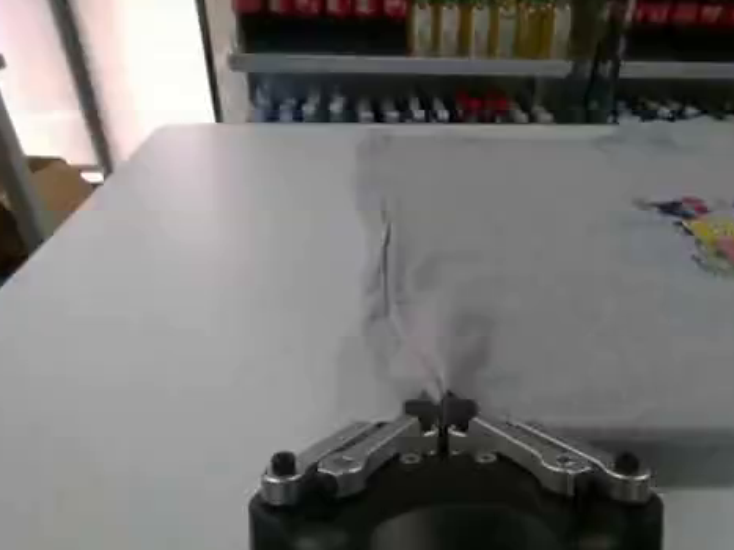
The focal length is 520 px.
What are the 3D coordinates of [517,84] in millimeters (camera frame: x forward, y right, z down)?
(1534, 456, -576)

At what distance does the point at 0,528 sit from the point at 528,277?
312 mm

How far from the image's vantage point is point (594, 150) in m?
0.581

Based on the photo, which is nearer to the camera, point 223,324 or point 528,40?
point 223,324

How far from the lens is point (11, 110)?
2.042 m

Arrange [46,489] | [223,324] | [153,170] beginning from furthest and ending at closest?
1. [153,170]
2. [223,324]
3. [46,489]

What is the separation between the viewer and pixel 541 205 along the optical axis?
45.6cm

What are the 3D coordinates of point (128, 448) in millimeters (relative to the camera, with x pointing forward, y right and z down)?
(254, -113, 83)

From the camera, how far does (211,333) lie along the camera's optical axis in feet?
1.063

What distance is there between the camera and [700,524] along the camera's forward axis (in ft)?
0.691

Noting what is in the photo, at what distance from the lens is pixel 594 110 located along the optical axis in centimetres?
129.2

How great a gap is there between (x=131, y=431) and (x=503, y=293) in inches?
9.03

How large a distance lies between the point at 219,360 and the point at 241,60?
120.4cm

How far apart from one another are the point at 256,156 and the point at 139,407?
1.160 ft

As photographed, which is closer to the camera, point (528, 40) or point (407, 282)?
point (407, 282)

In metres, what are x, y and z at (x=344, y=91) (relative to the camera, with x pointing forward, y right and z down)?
(1.540, -0.061, -0.539)

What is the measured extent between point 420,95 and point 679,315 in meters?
1.346

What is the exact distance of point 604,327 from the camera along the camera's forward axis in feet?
1.006

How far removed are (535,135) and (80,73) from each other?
6.071 feet

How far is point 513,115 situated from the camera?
4.708ft

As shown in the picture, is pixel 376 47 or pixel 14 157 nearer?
pixel 14 157

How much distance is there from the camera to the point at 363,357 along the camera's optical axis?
303 mm

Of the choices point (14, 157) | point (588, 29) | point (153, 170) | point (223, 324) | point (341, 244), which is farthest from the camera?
point (588, 29)
